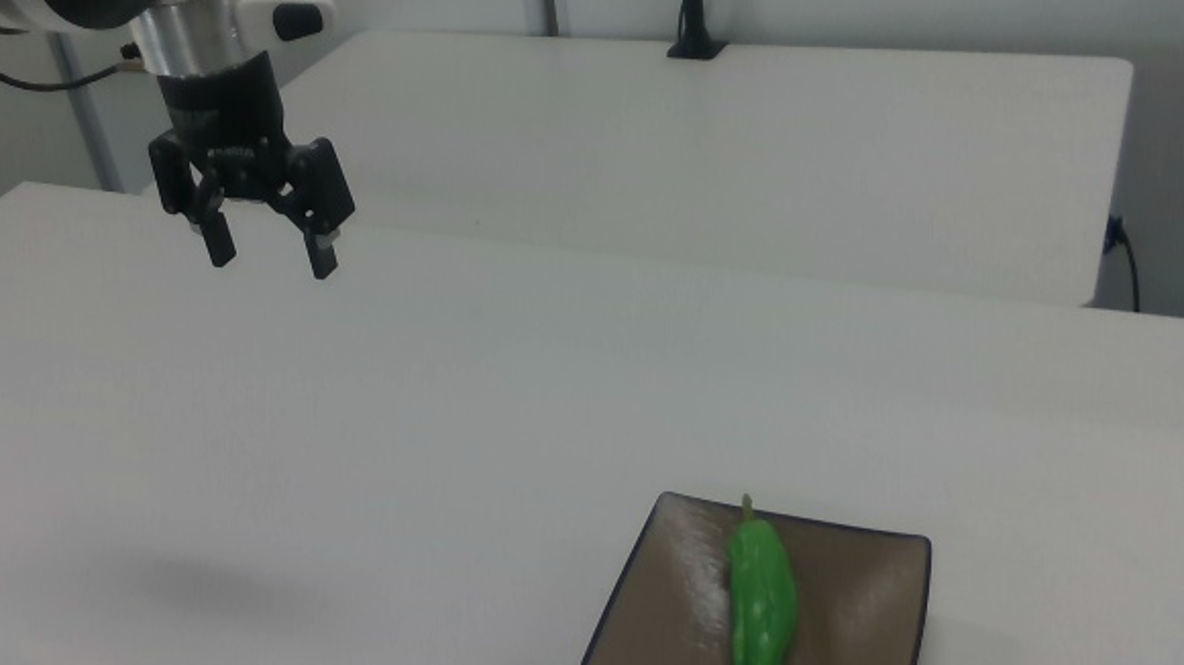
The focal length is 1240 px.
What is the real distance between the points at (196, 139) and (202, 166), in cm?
5.2
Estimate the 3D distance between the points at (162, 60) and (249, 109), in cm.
6.4
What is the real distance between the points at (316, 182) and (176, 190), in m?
0.13
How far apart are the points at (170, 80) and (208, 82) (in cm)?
3.3
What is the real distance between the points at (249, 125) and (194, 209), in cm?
10.9
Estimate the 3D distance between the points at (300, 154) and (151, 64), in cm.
11.0
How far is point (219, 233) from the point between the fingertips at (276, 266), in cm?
5.0
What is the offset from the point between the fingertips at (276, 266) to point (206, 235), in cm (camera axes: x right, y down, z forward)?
-5.0, -2.3, -0.4
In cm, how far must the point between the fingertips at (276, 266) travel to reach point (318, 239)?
6.2
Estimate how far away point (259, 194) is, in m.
0.86
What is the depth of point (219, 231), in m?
0.93
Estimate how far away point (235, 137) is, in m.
0.83
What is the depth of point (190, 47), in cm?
78.4
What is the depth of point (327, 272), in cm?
89.6
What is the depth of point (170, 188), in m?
0.90
